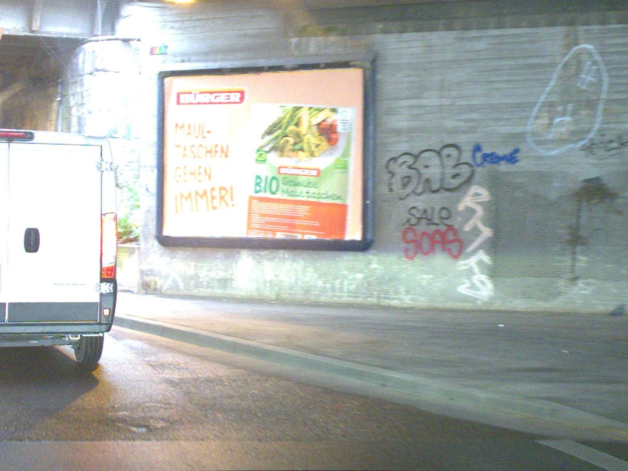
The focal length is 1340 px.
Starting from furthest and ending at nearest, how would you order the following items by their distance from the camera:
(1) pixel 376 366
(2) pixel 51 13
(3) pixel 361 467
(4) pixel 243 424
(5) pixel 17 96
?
1. (5) pixel 17 96
2. (2) pixel 51 13
3. (1) pixel 376 366
4. (4) pixel 243 424
5. (3) pixel 361 467

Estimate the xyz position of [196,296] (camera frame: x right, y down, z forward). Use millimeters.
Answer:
(-1878, 971, 21423)

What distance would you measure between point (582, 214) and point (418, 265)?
256cm

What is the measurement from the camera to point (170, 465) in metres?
8.23

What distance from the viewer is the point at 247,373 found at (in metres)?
13.1

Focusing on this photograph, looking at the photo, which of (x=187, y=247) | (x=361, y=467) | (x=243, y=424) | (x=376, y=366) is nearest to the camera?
(x=361, y=467)

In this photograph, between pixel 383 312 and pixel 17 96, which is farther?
pixel 17 96

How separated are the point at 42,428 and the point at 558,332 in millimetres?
8150

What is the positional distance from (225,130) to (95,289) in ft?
30.8

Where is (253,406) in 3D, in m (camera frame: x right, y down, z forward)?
(-0.47, 1.33, 10.56)

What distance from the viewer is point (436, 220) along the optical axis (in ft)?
63.7

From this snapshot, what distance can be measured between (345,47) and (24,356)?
30.1 ft

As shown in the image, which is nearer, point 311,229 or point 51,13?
point 311,229

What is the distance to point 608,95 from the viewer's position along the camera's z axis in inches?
715

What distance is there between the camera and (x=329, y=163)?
2018 cm

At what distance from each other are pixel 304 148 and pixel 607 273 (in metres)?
5.02

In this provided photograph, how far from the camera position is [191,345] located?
15.6 m

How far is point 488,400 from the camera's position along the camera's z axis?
10538mm

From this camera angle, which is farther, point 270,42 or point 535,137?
point 270,42

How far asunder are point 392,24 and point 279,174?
2.85 m

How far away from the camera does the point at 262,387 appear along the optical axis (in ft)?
39.3

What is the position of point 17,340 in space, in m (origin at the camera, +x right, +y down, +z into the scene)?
(-2.57, 0.90, 11.62)

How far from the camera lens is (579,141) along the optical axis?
60.3ft
